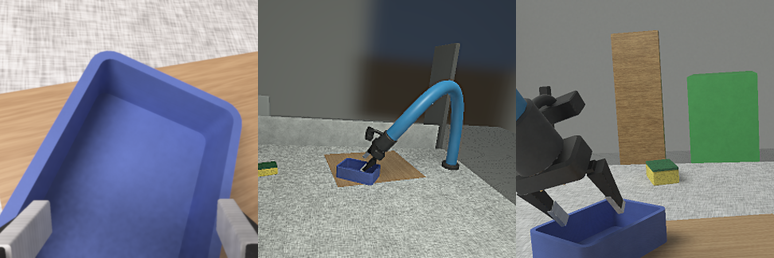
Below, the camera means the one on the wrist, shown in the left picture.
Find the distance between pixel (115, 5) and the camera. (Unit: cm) 26.1 centimeters
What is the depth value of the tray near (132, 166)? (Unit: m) 0.194 meters
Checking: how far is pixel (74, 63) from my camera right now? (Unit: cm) 22.5 centimeters
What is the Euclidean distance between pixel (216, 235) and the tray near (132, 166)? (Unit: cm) 7.9 centimeters
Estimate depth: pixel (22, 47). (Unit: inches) 8.7 inches
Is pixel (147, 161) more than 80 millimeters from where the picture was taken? Yes
